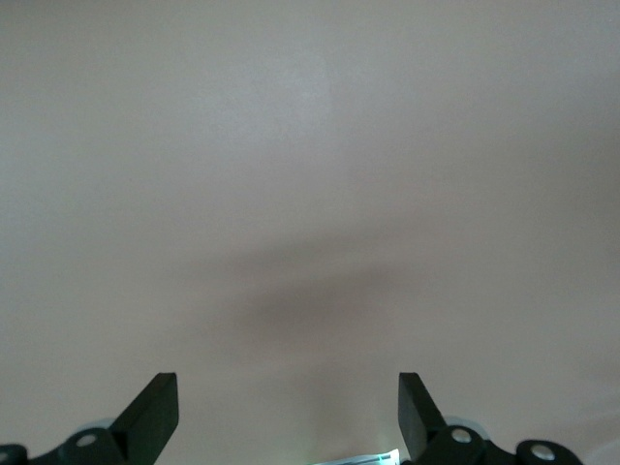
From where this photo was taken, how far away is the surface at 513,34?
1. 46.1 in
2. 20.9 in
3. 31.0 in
2
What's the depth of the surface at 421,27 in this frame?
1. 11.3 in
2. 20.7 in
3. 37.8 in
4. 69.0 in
2
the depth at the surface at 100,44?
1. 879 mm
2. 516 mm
2
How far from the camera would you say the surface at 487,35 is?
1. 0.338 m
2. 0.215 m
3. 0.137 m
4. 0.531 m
4
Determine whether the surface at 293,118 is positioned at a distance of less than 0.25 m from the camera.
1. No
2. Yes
1
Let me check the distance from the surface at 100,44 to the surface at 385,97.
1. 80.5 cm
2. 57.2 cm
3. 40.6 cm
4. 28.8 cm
3
